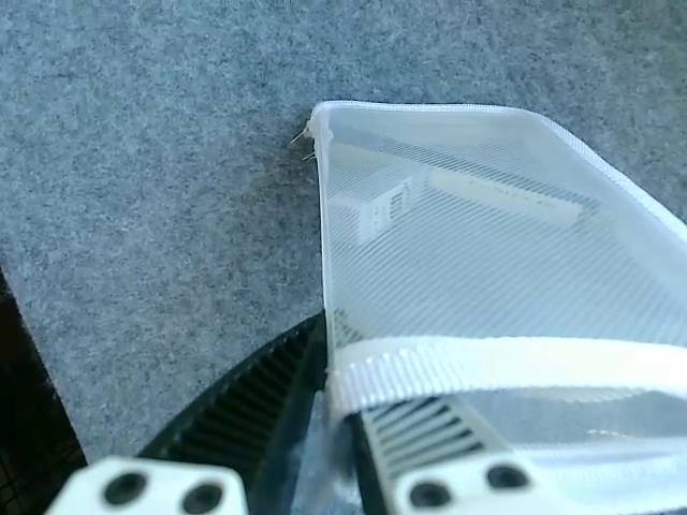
1. For this image, determine the depth of the point at x=672, y=179. I need it in inches. A rough figure will do. Tell me briefly.
It's roughly 12 in from the lens.
2. How much farther off is the point at x=247, y=195 than the point at x=440, y=497 in inches? A rough figure will do. Tell me briefly.
Approximately 8 in.
3. Let me know the depth of the point at x=162, y=417. I need it in inches. A rough figure will do. Tell me briefly.
It's 10 in away.
